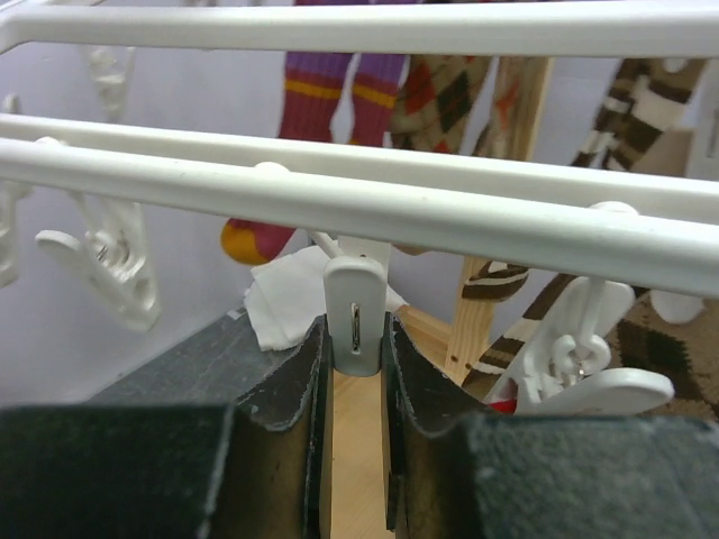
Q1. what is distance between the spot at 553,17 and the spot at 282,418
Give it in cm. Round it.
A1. 14 cm.

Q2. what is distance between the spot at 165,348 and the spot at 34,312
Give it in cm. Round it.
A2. 18 cm.

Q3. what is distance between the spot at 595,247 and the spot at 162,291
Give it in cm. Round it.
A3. 64 cm.

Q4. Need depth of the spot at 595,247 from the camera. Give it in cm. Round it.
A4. 9 cm.

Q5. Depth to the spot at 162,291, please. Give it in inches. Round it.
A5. 25 in.

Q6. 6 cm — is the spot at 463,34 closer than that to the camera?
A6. No.

